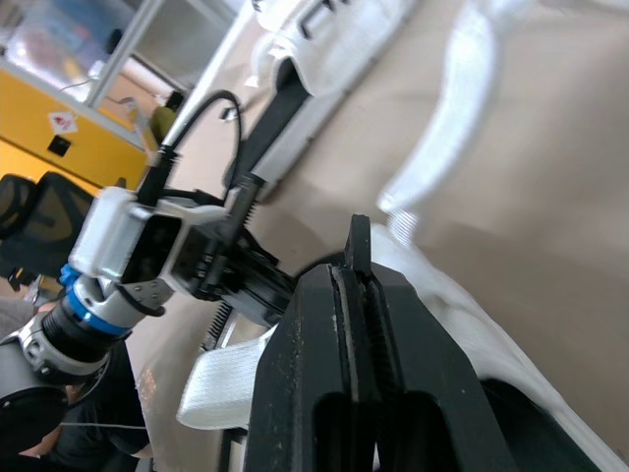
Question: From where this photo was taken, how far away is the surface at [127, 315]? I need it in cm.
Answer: around 29.7cm

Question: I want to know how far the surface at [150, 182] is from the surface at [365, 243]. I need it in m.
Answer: around 0.162m

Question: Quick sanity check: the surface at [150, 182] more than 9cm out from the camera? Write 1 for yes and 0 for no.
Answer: 1

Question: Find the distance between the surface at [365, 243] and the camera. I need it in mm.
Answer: around 91mm

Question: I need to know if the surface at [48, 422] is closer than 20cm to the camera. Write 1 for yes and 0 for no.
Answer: 0

